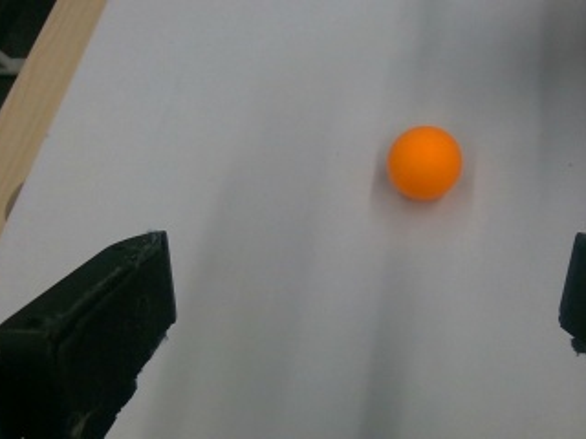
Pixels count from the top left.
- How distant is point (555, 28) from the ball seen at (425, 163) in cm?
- 14.7 cm
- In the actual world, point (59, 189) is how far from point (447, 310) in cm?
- 29.0 cm
